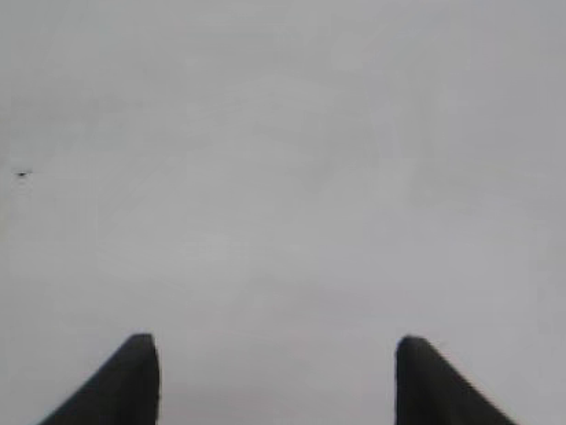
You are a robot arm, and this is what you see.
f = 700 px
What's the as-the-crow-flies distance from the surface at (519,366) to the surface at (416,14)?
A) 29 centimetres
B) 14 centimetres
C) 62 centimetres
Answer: A) 29 centimetres
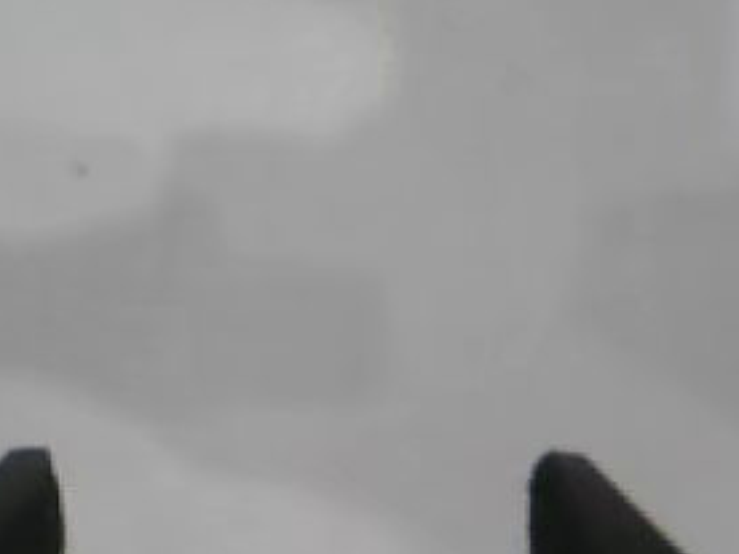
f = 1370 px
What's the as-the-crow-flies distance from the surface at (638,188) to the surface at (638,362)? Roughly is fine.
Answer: 4 centimetres
